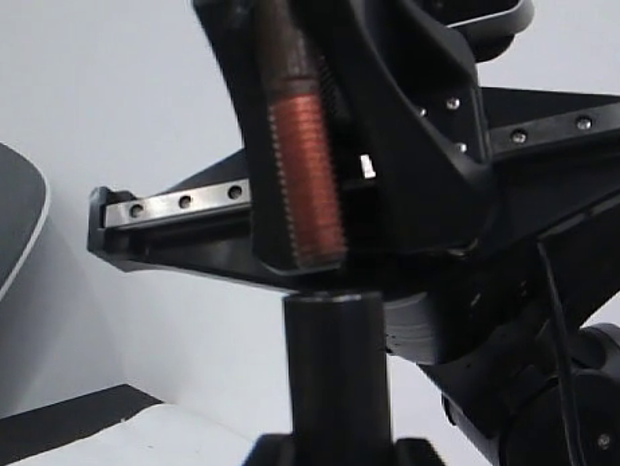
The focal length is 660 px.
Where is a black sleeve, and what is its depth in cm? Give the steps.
Location: (336, 369)
Endpoints: (290, 398), (388, 391)
Span in the image = √((388 - 290)² + (398 - 391)²) = 98 px
True span ≈ 1.7 cm
Distance from the camera = focal length · true span / span in the image = 660 · 1.7 / 98 = 11.4 cm
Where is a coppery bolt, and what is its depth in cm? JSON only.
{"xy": [302, 161], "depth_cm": 11.5}
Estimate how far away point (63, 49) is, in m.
0.776
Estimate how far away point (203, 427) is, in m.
0.818
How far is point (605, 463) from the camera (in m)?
0.256
